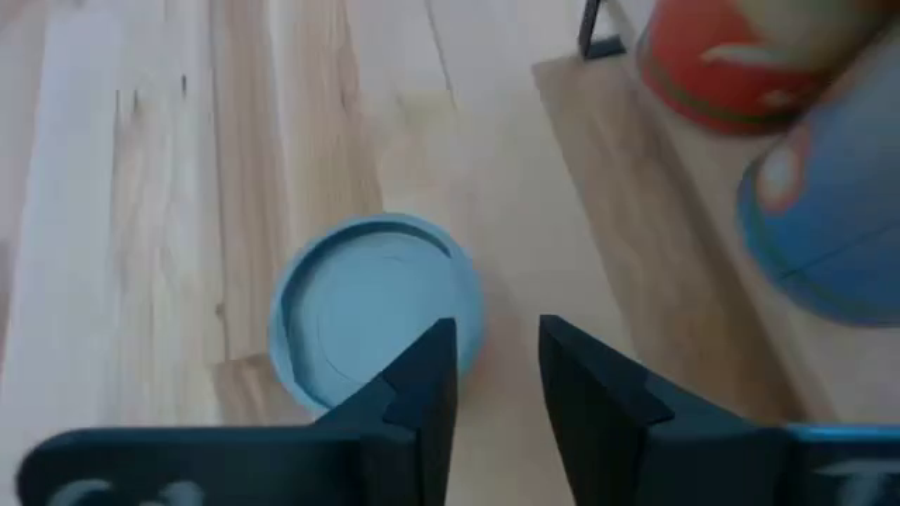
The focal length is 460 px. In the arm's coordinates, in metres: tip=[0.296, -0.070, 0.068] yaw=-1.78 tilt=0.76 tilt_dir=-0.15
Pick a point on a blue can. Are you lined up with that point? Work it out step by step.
Blue can: at (830, 210)
Where the gripper would land if lowered straight down: (491, 383)
Gap right in the image ≈ 0.090 m
Gap up in the image ≈ 0.033 m
Image right, in the arm's axes = (cos(yaw), sin(yaw)) = (cos(-1.78), sin(-1.78)) = (-0.208, -0.978)
Image up, in the arm's axes = (-sin(yaw), cos(yaw)) = (0.978, -0.208)
Move = gap right · image right + gap up · image up = 0.090 · (-0.208, -0.978) + 0.033 · (0.978, -0.208) = (0.014, -0.095) m
Goal = tip + move = (0.296, -0.070) + (0.014, -0.095) = (0.310, -0.165) m
Distance to move = √(0.014² + (-0.095)²) = 0.096 m
Lined up (within 0.02 m)? 0.096 ≥ 0.02, so no
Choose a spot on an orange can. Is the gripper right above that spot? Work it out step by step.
Orange can: at (717, 56)
Where the gripper would land if lowered straight down: (491, 383)
Gap right in the image ≈ 0.072 m
Gap up in the image ≈ 0.087 m
Image right, in the arm's axes = (cos(yaw), sin(yaw)) = (cos(-1.78), sin(-1.78)) = (-0.208, -0.978)
Image up, in the arm's axes = (-sin(yaw), cos(yaw)) = (0.978, -0.208)
Move = gap right · image right + gap up · image up = 0.072 · (-0.208, -0.978) + 0.087 · (0.978, -0.208) = (0.070, -0.089) m
Goal = tip + move = (0.296, -0.070) + (0.070, -0.089) = (0.366, -0.159) m
Distance to move = √(0.070² + (-0.089)²) = 0.113 m
Lined up (within 0.02 m)? 0.113 ≥ 0.02, so no
